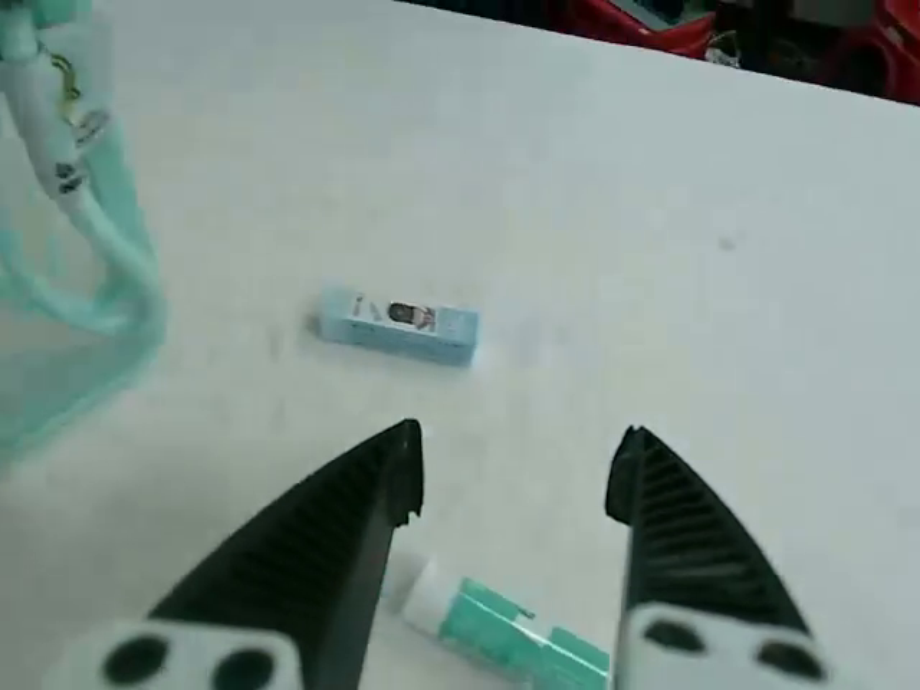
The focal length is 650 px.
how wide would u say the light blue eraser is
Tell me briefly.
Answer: 0.021m
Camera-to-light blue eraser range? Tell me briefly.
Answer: Around 0.259m.
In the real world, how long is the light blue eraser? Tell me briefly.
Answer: About 0.064m, I think.
